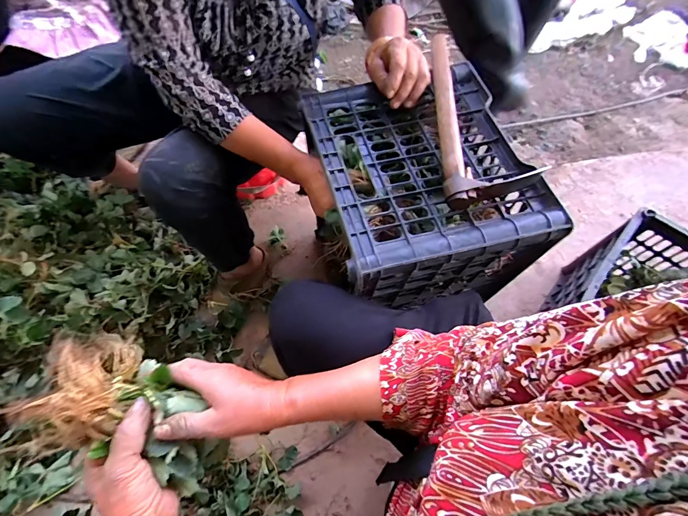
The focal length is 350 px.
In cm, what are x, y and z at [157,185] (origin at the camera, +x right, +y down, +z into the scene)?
(-27.0, -10.5, 50.4)

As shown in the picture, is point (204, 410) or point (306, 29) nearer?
point (204, 410)

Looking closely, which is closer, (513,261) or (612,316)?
(612,316)

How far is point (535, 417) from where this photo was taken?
0.21 metres

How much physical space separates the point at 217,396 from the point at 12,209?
3.031ft

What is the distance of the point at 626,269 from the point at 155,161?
94.7 cm

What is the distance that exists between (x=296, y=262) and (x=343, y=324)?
583 mm

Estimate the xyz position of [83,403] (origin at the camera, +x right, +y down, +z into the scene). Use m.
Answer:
(-0.224, 0.125, 0.299)

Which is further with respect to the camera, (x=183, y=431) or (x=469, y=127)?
(x=469, y=127)

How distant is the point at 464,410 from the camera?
0.32 metres

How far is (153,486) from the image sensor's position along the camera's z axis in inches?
12.59

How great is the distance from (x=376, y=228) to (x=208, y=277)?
1.846 ft

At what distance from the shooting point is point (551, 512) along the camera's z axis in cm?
16.8

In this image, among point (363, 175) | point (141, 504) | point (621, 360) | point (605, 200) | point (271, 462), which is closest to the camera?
point (621, 360)

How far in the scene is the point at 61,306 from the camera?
2.419ft

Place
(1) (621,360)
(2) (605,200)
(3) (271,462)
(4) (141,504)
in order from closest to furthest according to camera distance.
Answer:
(1) (621,360) < (4) (141,504) < (3) (271,462) < (2) (605,200)

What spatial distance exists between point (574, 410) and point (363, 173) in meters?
0.37

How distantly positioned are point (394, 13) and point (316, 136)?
0.30 m

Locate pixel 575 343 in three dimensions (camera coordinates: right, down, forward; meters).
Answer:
(0.132, 0.049, 0.199)

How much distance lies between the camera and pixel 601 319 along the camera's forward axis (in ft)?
0.66

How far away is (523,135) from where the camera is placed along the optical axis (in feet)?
3.97

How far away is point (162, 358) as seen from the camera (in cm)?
77.7

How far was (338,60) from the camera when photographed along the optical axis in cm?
136.4
